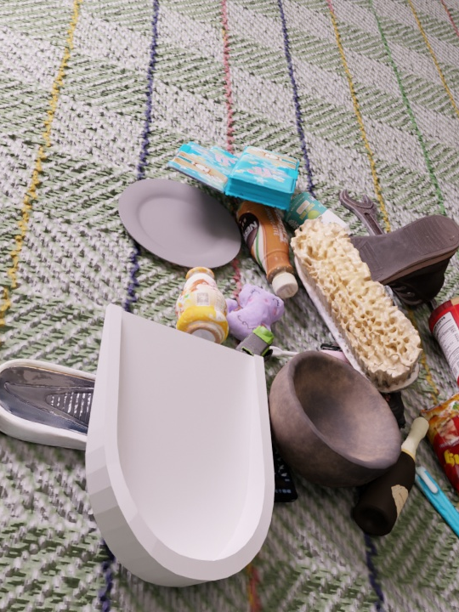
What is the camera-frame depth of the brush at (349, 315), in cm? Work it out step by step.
Edge pixels: (299, 225), (411, 383)
True span across the line of sight ≈ 25.0 cm
Apparent span = √((411 - 299)² + (383 - 225)²) = 194 px
Focal length ≈ 780 px
Depth = focal length × true span / apparent span = 780 × 25.0 / 194 = 100.5 cm
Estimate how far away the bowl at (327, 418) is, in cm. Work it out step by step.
Edge pixels: (330, 354), (330, 487)
True span across the line of sight ≈ 15.0 cm
Apparent span = 487 - 354 = 133 px
Depth = focal length × true span / apparent span = 780 × 15.0 / 133 = 88.0 cm
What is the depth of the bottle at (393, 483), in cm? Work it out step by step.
Edge pixels: (423, 417), (365, 533)
True span across the line of sight ≈ 15.1 cm
Apparent span = √((423 - 365)² + (533 - 417)²) = 130 px
Depth = focal length × true span / apparent span = 780 × 15.1 / 130 = 90.6 cm
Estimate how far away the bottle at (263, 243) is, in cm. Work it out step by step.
Edge pixels: (250, 201), (286, 299)
True span across the line of sight ≈ 14.6 cm
Apparent span = √((286 - 250)² + (299 - 201)²) = 104 px
Depth = focal length × true span / apparent span = 780 × 14.6 / 104 = 109.5 cm
